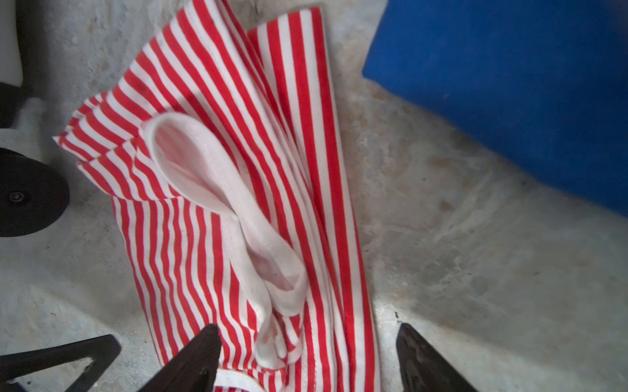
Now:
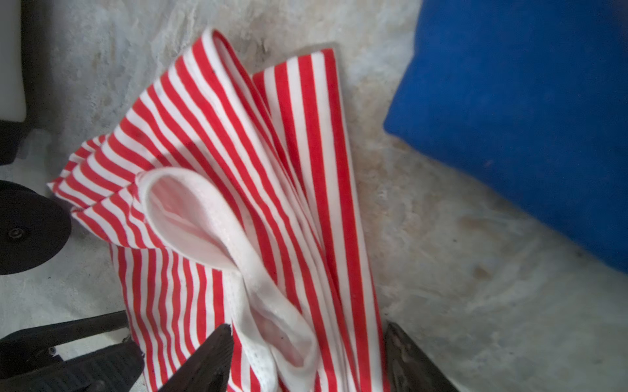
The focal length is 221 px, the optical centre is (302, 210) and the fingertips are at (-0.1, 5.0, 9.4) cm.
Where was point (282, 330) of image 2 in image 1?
[275, 265]
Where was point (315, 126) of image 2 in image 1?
[303, 77]
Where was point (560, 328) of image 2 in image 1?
[508, 248]
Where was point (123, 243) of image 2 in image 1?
[127, 196]
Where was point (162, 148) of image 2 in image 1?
[163, 101]
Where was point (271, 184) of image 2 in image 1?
[265, 129]
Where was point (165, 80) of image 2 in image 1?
[167, 31]
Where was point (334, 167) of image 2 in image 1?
[320, 114]
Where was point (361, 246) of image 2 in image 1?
[344, 186]
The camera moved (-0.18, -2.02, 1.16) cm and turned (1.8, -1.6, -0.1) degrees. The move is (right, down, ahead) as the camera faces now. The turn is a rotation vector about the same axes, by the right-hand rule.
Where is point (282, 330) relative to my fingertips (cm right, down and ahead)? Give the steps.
In image 1: (275, 265)
Lens distortion: small
Corrected for the turn = (275, 265) rotated by (-1.8, 1.6, 0.1) degrees = (281, 272)
Disparity in y = 272 − 330 = -58 px
Pixels from centre = 272 − 210 = 62 px
Depth = (focal length × move down − pixels from centre × move ahead) ÷ disparity = (221 × (-2.02) − 62 × 1.16) ÷ (-58) = (-446.42 − 71.92) ÷ (-58) = -518.34 ÷ (-58) = 8.9 cm
Right of the camera ≈ -0.8 cm
Down from the camera ≈ 4.5 cm
Offset = (right, down, depth) − fingertips = (-0.8, 4.5, 8.9) − (-0.1, 5.0, 9.4) = (-0.7, -0.5, -0.5) cm
Would the fingertips close on that exact spot? yes
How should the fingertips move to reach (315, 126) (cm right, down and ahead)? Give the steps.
In image 1: (303, 77)
Lens distortion: small, but non-square pixels can throw off triangulation
Depth by eye ≈ 8.9 cm
Right of the camera ≈ 0.5 cm
Down from the camera ≈ -3.2 cm
Offset = (right, down, depth) − fingertips = (0.5, -3.2, 8.9) − (-0.1, 5.0, 9.4) = (0.6, -8.2, -0.5) cm
Would the fingertips close on that exact spot? no
